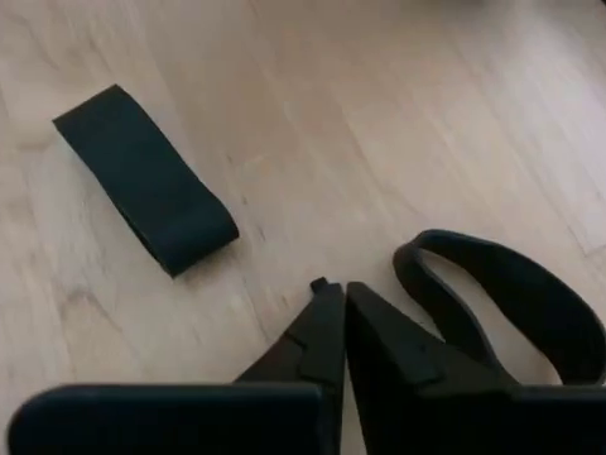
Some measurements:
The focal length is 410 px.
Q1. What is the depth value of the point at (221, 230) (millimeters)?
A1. 97 millimeters

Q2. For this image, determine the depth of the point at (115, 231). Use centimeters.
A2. 10.3 centimeters

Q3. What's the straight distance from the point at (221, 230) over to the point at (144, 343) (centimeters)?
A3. 3.3 centimeters

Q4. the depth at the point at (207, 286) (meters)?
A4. 0.101 meters

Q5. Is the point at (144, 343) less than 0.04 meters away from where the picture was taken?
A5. no

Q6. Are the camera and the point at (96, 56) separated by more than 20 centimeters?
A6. no

